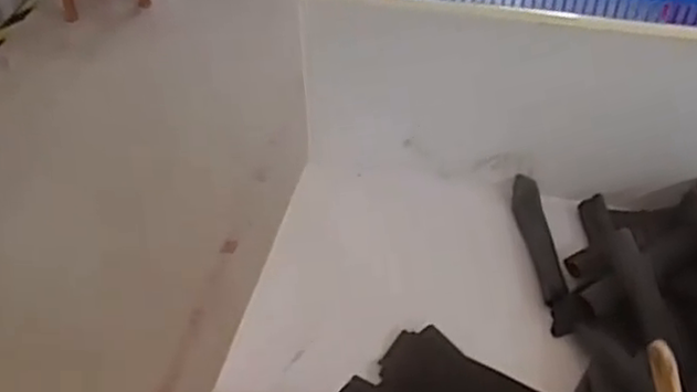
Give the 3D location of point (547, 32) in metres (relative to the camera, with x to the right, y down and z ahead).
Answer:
(0.236, -0.193, 0.920)

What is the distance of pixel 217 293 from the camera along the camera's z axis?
5.862 ft

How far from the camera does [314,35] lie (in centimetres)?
89.9

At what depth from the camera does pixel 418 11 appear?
91.8 cm

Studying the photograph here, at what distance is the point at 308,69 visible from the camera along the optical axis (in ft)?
3.02

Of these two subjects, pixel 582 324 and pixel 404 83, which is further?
pixel 404 83

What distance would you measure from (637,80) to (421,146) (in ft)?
0.87

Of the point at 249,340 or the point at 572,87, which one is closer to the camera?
the point at 249,340

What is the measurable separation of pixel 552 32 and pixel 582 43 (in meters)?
0.04

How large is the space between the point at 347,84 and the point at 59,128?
194.5cm

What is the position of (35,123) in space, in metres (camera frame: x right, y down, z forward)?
(-1.049, -0.244, 2.547)

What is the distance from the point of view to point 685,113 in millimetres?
895

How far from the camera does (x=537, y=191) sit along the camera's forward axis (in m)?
0.94

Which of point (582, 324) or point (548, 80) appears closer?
point (582, 324)

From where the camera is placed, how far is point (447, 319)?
82.0 centimetres

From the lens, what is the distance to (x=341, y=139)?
3.118 feet

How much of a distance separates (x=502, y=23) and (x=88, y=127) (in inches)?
81.01

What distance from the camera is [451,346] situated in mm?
795

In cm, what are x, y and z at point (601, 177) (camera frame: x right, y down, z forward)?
(31.1, -2.2, 94.4)

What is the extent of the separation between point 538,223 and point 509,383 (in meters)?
0.23

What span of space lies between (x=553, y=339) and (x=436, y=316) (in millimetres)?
127
